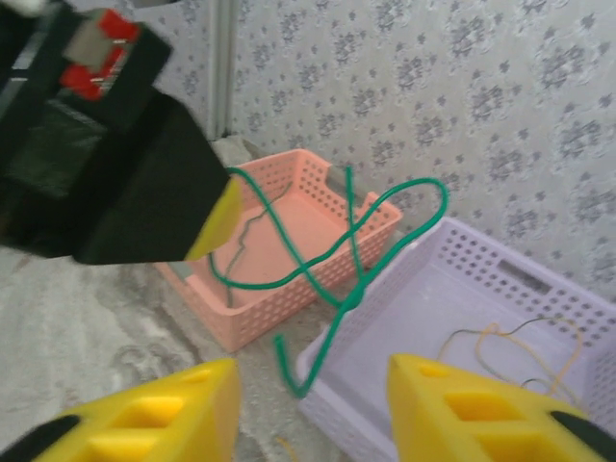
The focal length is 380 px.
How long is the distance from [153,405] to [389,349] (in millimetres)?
396

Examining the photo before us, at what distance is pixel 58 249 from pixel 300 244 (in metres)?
0.44

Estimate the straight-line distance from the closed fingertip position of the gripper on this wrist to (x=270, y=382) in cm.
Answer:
31.5

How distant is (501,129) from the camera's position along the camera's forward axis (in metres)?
0.49

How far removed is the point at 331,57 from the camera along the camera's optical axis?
23.75 inches

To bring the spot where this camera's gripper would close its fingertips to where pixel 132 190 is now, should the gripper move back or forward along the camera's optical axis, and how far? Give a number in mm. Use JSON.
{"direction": "forward", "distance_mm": 19}

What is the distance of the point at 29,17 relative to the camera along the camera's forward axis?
9.1cm

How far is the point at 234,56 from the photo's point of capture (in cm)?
73.0

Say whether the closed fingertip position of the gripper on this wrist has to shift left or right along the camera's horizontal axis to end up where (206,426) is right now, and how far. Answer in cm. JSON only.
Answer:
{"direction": "left", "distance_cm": 2.0}

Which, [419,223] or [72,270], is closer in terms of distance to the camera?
[72,270]

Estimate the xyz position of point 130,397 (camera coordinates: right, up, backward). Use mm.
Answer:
(-34, -32, -72)

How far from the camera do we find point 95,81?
3.17 inches

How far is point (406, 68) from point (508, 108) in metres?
0.15

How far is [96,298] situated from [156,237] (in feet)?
1.19

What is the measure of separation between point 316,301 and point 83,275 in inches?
11.07

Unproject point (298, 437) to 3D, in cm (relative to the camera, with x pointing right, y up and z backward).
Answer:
(-1.0, -19.1, -34.6)

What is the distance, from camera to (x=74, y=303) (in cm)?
41.2

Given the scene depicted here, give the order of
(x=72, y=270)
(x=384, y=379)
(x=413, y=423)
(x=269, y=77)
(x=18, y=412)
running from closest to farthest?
(x=413, y=423)
(x=18, y=412)
(x=384, y=379)
(x=72, y=270)
(x=269, y=77)

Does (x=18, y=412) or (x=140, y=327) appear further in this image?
(x=140, y=327)

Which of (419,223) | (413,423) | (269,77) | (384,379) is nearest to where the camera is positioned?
(413,423)

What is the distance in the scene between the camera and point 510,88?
0.47 m

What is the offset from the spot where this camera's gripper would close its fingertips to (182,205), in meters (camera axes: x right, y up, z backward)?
(-0.044, 0.044, -0.034)

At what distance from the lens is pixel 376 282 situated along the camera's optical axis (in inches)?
15.91

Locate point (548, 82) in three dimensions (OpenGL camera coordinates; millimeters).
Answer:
(283, 177, -440)

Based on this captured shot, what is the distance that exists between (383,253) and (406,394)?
497mm

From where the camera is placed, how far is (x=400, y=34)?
522 millimetres

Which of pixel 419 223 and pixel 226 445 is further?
pixel 419 223
